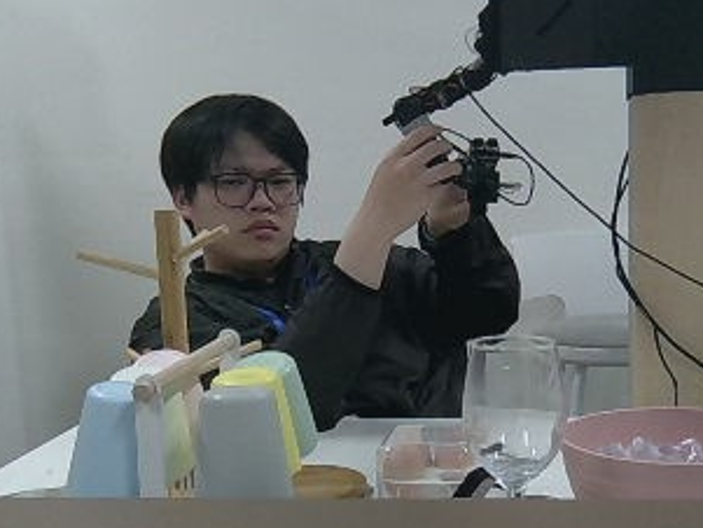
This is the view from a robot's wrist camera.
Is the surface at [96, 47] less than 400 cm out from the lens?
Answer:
Yes
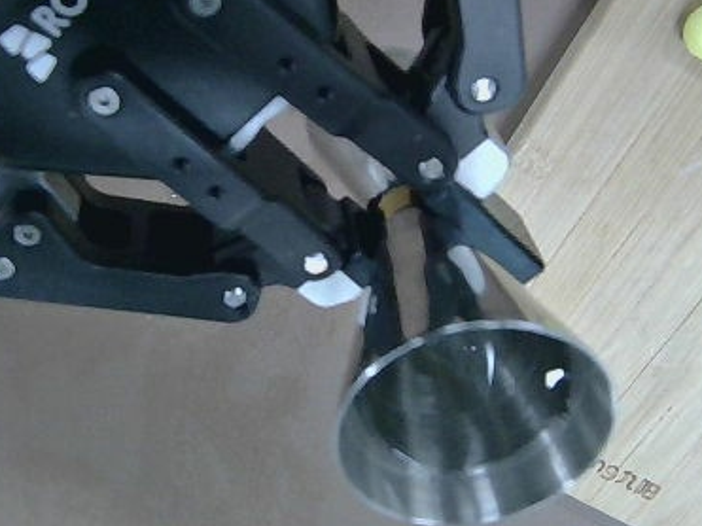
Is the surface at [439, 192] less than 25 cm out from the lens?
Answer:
Yes
